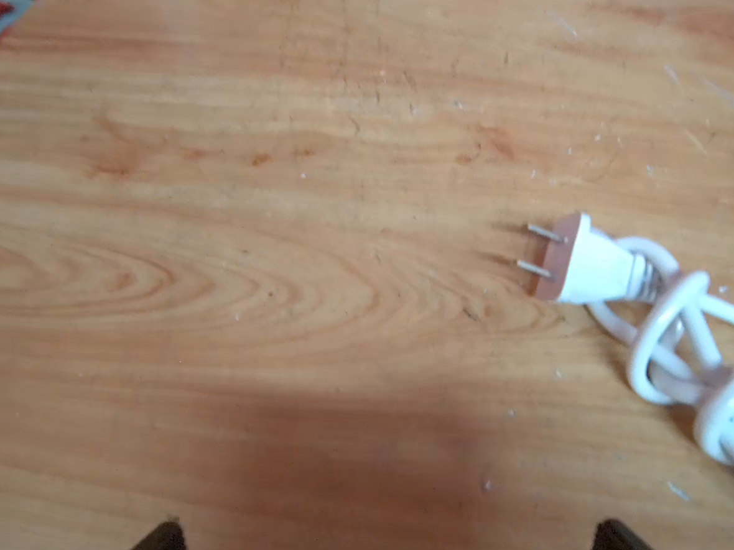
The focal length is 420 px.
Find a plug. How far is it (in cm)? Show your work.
Position in the image: (591, 270)
Edge pixels: (517, 264), (636, 253)
Apparent size = sqrt((636 - 517)**2 + (264 - 253)**2) = 120 px
Real size ~ 4.2 cm
Distance = focal length * real size / apparent size = 420 * 4.2 / 120 = 14.7 cm
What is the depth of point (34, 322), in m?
0.168
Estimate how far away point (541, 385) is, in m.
0.152
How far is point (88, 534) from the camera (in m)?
0.135
